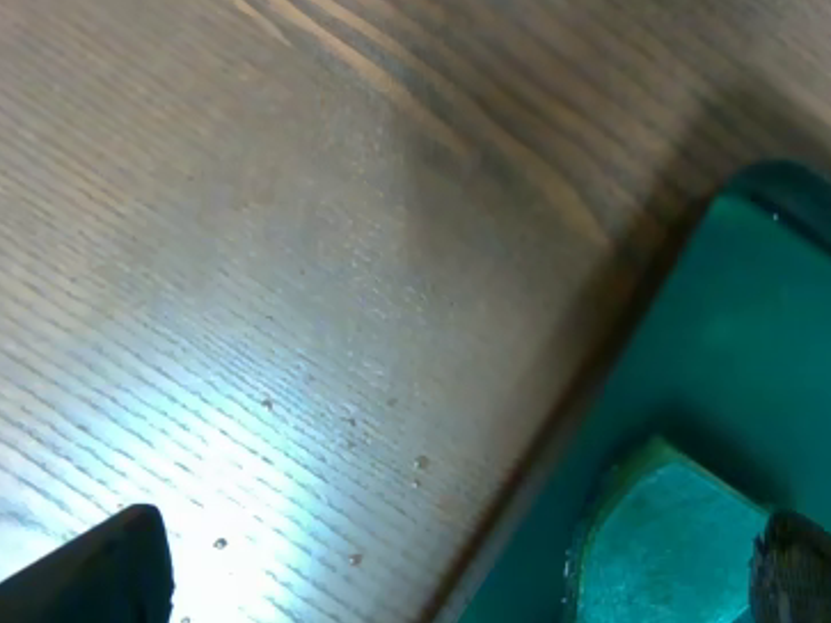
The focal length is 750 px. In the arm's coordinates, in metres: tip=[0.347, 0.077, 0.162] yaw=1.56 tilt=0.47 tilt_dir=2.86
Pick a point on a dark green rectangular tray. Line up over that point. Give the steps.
Dark green rectangular tray: pixel (827, 367)
Spot straight below the gripper: (393, 378)
Offset right in the picture ~ 0.165 m
Offset up in the picture ~ 0.004 m
Picture right, in the arm's axes = (cos(yaw), sin(yaw)) = (cos(1.56), sin(1.56)) = (0.011, 1.000)
Picture up, in the arm's axes = (-sin(yaw), cos(yaw)) = (-1.000, 0.011)
Move = offset right * picture right + offset up * picture up = 0.165 * (0.011, 1.000) + 0.004 * (-1.000, 0.011) = (-0.002, 0.165) m
Target = tip + move = (0.347, 0.077) + (-0.002, 0.165) = (0.345, 0.242) m
Distance to move = sqrt((-0.002)**2 + 0.165**2) = 0.165 m
Already lined up (within 0.02 m)? 0.165 >= 0.02, so no
